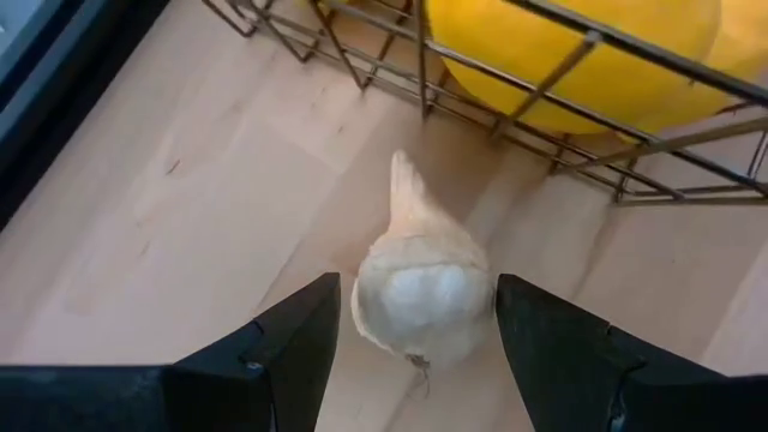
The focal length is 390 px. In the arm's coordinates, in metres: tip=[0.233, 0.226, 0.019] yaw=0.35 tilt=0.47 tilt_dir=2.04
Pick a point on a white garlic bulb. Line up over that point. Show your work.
White garlic bulb: pixel (419, 288)
Spot straight below the gripper: (423, 287)
Error right in the image ≈ -0.001 m
Error up in the image ≈ 0.000 m
Image right, in the arm's axes = (cos(yaw), sin(yaw)) = (cos(0.35), sin(0.35)) = (0.939, 0.343)
Image up, in the arm's axes = (-sin(yaw), cos(yaw)) = (-0.343, 0.939)
Move = error right × image right + error up × image up = -0.001 × (0.939, 0.343) + 0.000 × (-0.343, 0.939) = (-0.001, 0.000) m
New position = tip + move = (0.233, 0.226) + (-0.001, 0.000) = (0.232, 0.226) m
Length of the move = √((-0.001)² + 0.000²) = 0.001 m
Lined up before the move (within 0.02 m)? 0.001 < 0.02, so yes
